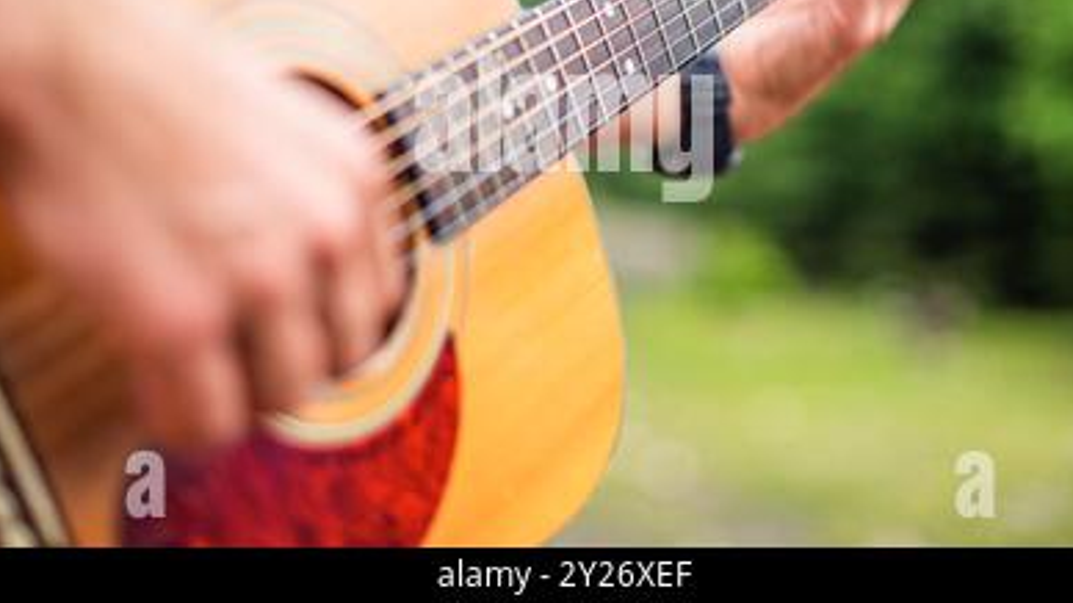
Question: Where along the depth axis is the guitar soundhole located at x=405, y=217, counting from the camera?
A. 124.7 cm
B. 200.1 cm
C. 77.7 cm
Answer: C

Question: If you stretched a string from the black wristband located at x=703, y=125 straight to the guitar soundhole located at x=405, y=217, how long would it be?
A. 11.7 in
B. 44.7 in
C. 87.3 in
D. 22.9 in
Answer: A

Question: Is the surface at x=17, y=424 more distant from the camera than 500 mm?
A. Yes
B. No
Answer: A

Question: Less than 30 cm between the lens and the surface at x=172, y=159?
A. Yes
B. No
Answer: B

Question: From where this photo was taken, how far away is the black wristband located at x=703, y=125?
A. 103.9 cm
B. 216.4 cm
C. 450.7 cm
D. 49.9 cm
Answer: A

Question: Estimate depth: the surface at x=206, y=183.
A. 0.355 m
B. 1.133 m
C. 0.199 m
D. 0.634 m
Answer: D

